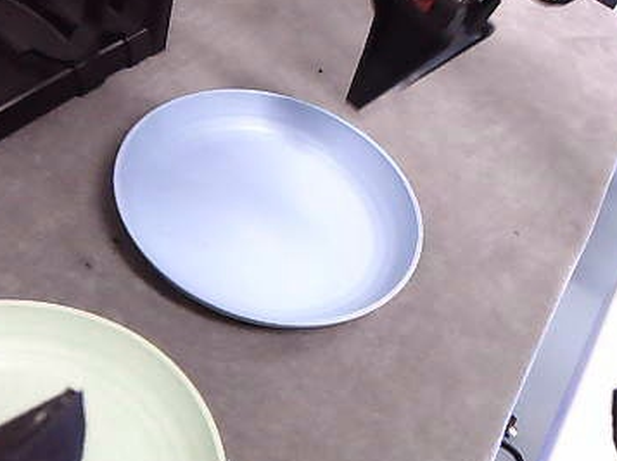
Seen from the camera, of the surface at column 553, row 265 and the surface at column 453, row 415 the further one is the surface at column 553, row 265.
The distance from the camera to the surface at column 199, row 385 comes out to 17 inches.
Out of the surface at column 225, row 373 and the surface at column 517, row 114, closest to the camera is the surface at column 225, row 373.
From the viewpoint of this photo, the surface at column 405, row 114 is 25 inches away.
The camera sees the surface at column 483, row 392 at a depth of 19 inches.
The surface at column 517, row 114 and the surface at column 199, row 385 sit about 16 inches from each other.
